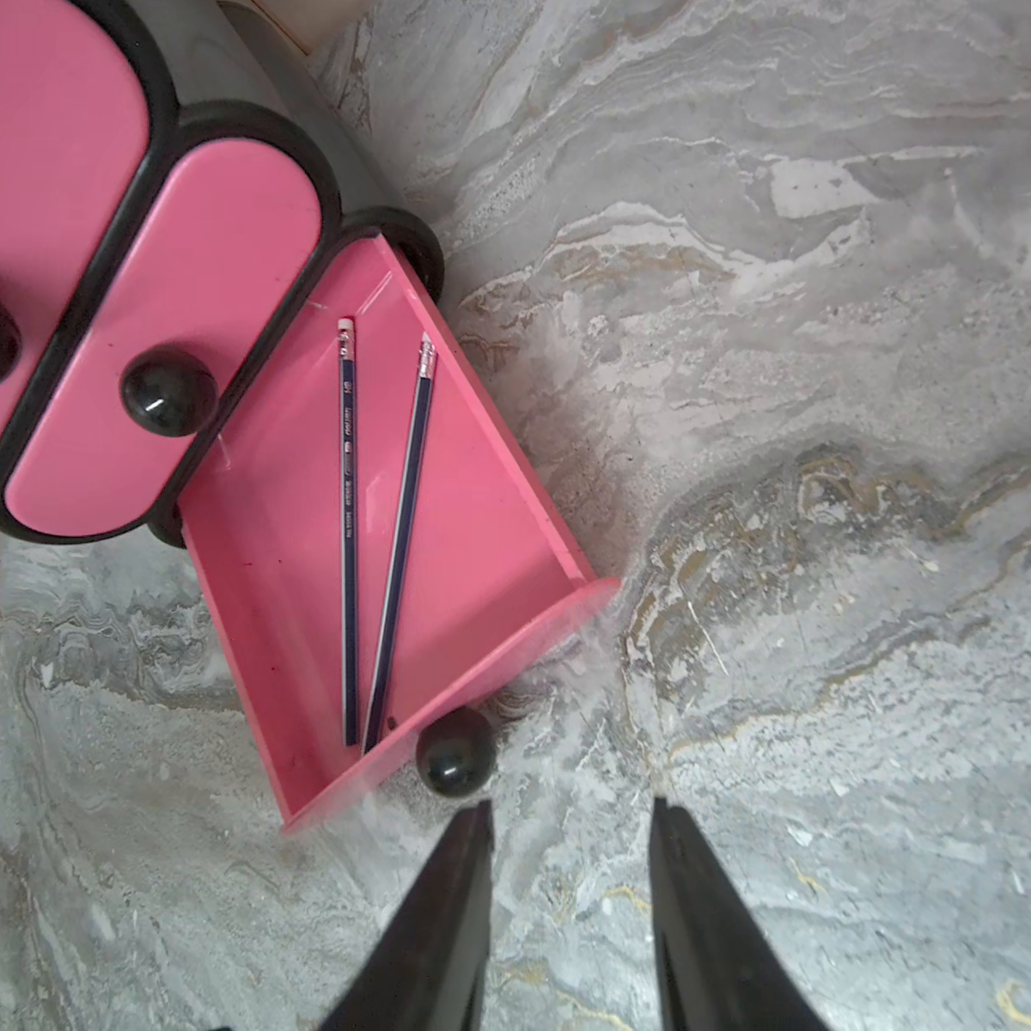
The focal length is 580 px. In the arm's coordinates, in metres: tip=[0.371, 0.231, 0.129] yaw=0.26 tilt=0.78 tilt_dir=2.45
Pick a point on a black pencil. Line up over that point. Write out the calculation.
Black pencil: pixel (348, 327)
Where the gripper would land: (579, 837)
Gap right in the image ≈ -0.183 m
Gap up in the image ≈ 0.158 m
Image right, in the arm's axes = (cos(yaw), sin(yaw)) = (cos(0.26), sin(0.26)) = (0.966, 0.257)
Image up, in the arm's axes = (-sin(yaw), cos(yaw)) = (-0.257, 0.966)
Move = gap right × image right + gap up × image up = -0.183 × (0.966, 0.257) + 0.158 × (-0.257, 0.966) = (-0.217, 0.106) m
New position = tip + move = (0.371, 0.231) + (-0.217, 0.106) = (0.154, 0.337) m
Length of the move = √((-0.217)² + 0.106²) = 0.242 m
Lined up to begin with (within 0.02 m)? 0.242 ≥ 0.02, so no
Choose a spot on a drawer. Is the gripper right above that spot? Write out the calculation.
Drawer: pixel (216, 259)
Where the gripper would land: (579, 837)
Gap right in the image ≈ -0.158 m
Gap up in the image ≈ 0.148 m
Image right, in the arm's axes = (cos(yaw), sin(yaw)) = (cos(0.26), sin(0.26)) = (0.966, 0.257)
Image up, in the arm's axes = (-sin(yaw), cos(yaw)) = (-0.257, 0.966)
Move = gap right × image right + gap up × image up = -0.158 × (0.966, 0.257) + 0.148 × (-0.257, 0.966) = (-0.191, 0.102) m
New position = tip + move = (0.371, 0.231) + (-0.191, 0.102) = (0.180, 0.333) m
Length of the move = √((-0.191)² + 0.102²) = 0.217 m
Lined up (within 0.02 m)? 0.217 ≥ 0.02, so no
